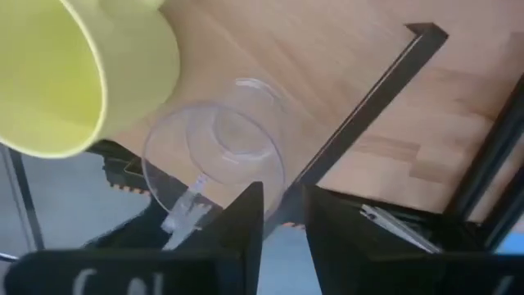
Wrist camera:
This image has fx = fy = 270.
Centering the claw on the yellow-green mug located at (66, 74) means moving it 5 inches left and 2 inches up.
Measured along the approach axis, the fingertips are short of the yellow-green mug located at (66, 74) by 3 inches.
